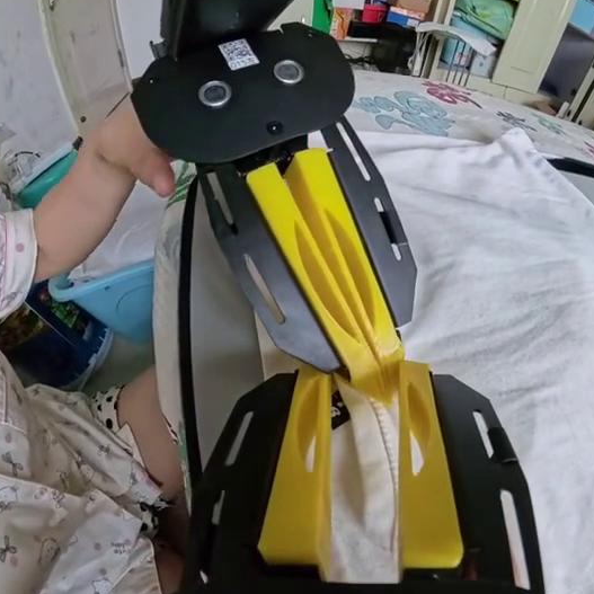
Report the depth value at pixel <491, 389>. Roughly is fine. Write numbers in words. twenty-six centimetres
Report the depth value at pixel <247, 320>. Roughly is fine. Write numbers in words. thirty-nine centimetres
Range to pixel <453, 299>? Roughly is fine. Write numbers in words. thirty-three centimetres
